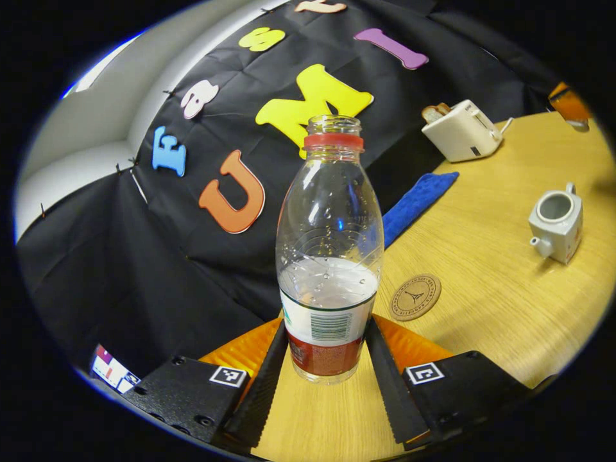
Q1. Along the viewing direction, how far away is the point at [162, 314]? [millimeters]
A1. Around 594 millimetres

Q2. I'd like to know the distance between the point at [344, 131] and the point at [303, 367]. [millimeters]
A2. Around 170 millimetres

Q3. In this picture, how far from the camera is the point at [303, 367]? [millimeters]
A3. Around 117 millimetres

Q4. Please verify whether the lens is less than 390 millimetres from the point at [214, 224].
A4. No

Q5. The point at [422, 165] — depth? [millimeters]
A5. Around 576 millimetres

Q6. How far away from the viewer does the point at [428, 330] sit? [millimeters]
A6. Around 187 millimetres

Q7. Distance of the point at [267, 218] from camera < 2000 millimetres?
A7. Yes

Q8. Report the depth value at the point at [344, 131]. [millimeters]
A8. Around 89 millimetres

